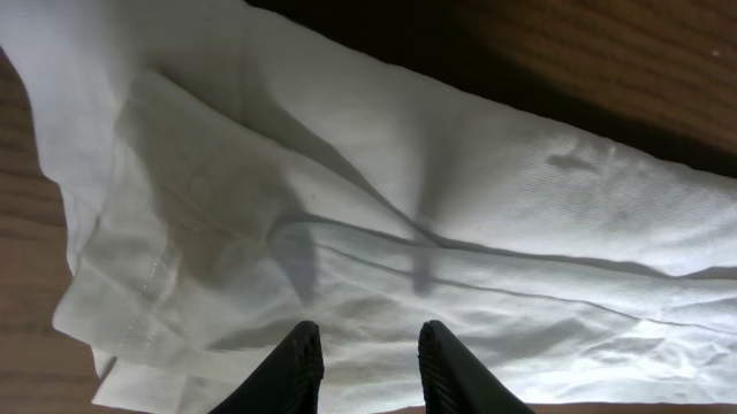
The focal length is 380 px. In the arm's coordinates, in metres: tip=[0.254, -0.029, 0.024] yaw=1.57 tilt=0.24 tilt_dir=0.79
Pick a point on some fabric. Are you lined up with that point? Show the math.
Fabric: at (297, 185)
Spot straight below the gripper: (360, 303)
Offset right in the image ≈ -0.013 m
Offset up in the image ≈ 0.036 m
Image right, in the arm's axes = (cos(yaw), sin(yaw)) = (cos(1.57), sin(1.57)) = (0.001, 1.000)
Image up, in the arm's axes = (-sin(yaw), cos(yaw)) = (-1.000, 0.001)
Move = offset right * image right + offset up * image up = -0.013 * (0.001, 1.000) + 0.036 * (-1.000, 0.001) = (-0.036, -0.013) m
Goal = tip + move = (0.254, -0.029) + (-0.036, -0.013) = (0.218, -0.042) m
Length of the move = sqrt((-0.036)^2 + (-0.013)^2) = 0.038 m
Lined up (within 0.02 m)? 0.038 >= 0.02, so no
